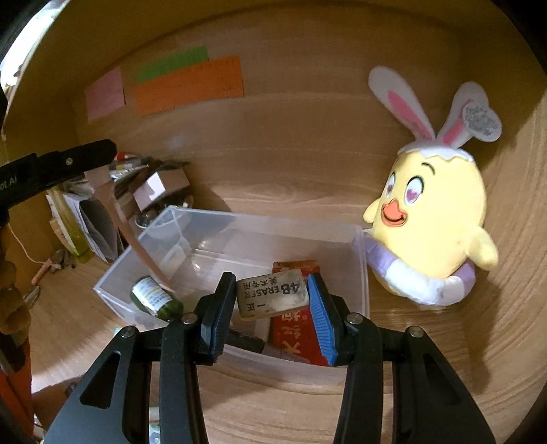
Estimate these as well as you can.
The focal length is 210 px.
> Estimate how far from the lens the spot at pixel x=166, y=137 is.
31cm
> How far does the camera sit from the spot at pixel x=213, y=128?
29cm
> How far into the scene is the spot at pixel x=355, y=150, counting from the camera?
26cm
